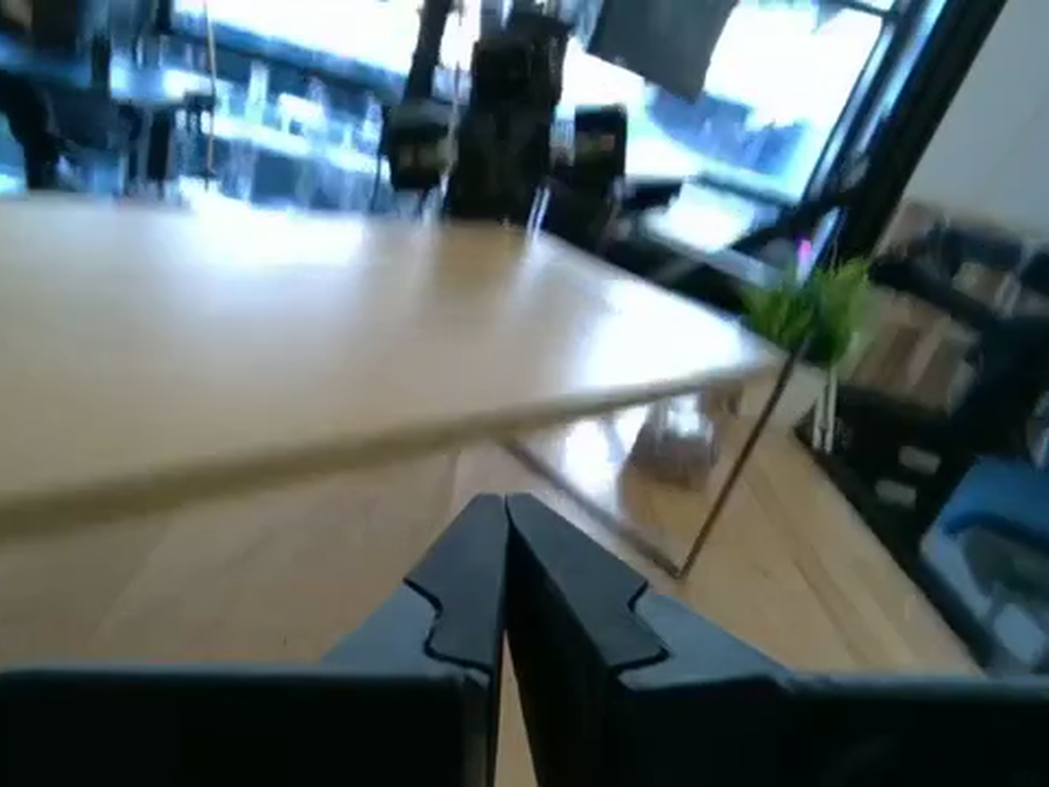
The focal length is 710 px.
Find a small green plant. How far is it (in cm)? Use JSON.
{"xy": [816, 304], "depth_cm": 65.9}
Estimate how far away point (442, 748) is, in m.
0.035
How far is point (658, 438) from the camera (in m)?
0.541
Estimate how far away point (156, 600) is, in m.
0.309
